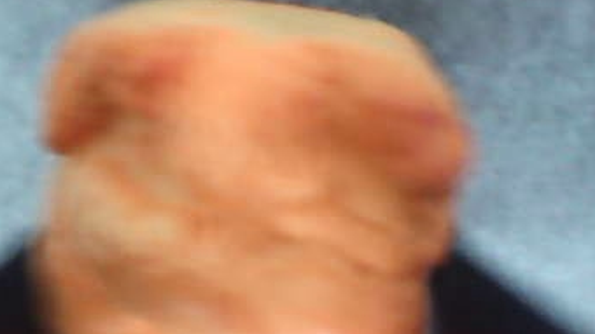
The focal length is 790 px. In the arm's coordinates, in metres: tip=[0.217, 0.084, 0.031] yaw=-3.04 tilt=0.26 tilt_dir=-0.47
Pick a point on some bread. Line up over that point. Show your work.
Bread: pixel (244, 238)
Spot straight below the gripper: (239, 249)
Error right in the picture ≈ 0.008 m
Error up in the picture ≈ 0.020 m
Picture right, in the arm's axes = (cos(yaw), sin(yaw)) = (cos(-3.04), sin(-3.04)) = (-0.995, -0.101)
Picture up, in the arm's axes = (-sin(yaw), cos(yaw)) = (0.101, -0.995)
Move = error right × picture right + error up × picture up = 0.008 × (-0.995, -0.101) + 0.020 × (0.101, -0.995) = (-0.006, -0.021) m
New position = tip + move = (0.217, 0.084) + (-0.006, -0.021) = (0.211, 0.063) m
Distance to move = √((-0.006)² + (-0.021)²) = 0.022 m
Already lined up (within 0.02 m)? 0.022 ≥ 0.02, so no
